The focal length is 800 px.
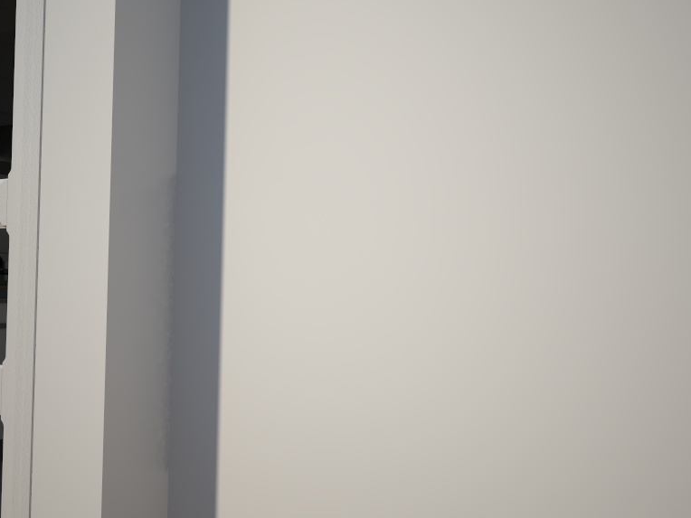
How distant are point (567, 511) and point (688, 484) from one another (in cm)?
20

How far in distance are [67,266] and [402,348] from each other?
726 millimetres

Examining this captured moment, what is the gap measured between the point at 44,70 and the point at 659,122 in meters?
1.25

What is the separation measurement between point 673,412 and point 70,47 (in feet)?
4.49

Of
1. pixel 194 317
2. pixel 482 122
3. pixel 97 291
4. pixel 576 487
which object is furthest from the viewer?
pixel 194 317

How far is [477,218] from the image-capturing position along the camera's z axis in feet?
4.87

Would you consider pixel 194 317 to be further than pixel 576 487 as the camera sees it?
Yes

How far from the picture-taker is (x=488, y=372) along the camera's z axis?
1.46 m

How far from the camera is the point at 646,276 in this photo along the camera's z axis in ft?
4.43

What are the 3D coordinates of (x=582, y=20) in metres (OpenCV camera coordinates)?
(0.41, -0.41, 1.42)

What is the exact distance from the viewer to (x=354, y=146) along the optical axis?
1.61 m

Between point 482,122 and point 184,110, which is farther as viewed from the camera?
point 184,110

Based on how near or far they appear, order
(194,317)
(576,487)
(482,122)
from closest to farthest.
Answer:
(576,487) → (482,122) → (194,317)

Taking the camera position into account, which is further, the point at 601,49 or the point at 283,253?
the point at 283,253

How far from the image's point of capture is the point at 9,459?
1.80 m

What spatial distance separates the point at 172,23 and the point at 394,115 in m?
0.59

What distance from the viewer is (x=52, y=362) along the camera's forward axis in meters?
1.68

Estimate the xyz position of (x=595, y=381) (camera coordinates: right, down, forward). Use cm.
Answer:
(42, 21, 138)

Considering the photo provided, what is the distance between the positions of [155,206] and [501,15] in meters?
0.82

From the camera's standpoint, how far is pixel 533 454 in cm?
142

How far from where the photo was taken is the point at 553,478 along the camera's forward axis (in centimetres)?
140

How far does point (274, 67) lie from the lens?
170 cm

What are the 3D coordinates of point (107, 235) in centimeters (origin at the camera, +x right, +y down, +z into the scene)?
(-49, -5, 162)
